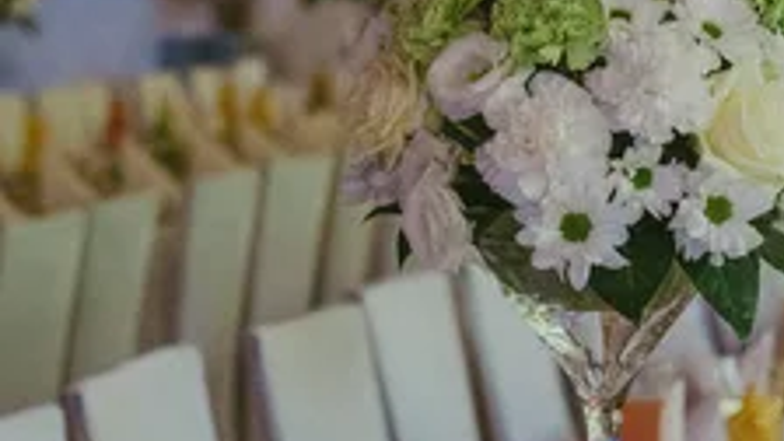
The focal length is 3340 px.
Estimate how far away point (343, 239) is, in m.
7.85
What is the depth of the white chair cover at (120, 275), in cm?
615.2
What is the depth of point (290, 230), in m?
7.27
